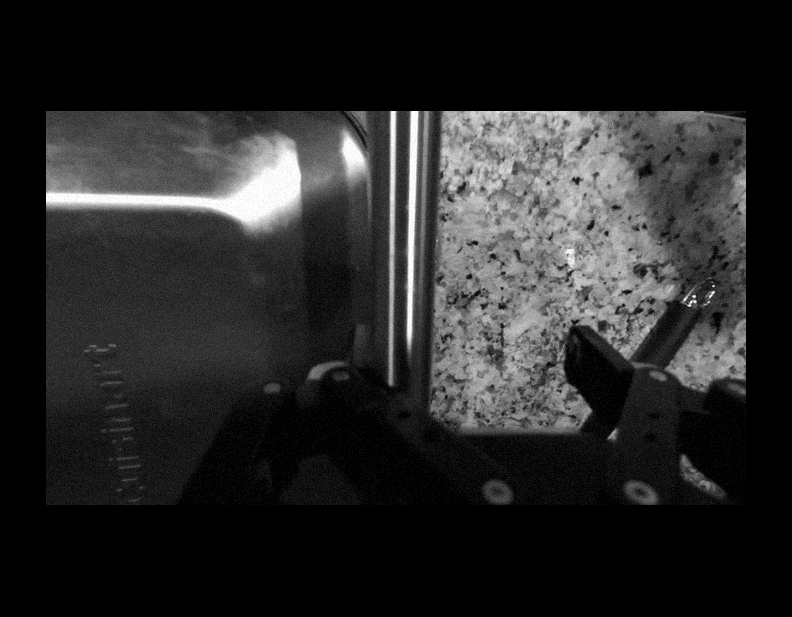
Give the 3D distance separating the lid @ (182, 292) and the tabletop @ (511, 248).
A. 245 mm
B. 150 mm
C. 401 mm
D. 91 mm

A

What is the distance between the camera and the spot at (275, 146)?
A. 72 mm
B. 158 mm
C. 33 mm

B

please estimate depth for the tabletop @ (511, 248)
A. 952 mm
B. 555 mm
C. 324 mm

C

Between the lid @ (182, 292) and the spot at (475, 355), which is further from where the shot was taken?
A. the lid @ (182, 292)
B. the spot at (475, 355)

B

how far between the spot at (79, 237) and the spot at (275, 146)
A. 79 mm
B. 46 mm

A

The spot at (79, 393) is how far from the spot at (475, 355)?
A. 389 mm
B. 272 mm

B

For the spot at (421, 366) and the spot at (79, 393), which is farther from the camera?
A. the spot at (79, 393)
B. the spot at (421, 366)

A

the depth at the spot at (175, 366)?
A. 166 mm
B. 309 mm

A

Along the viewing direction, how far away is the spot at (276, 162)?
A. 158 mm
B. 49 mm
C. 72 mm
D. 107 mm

A

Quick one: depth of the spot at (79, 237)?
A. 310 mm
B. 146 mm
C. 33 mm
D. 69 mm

B

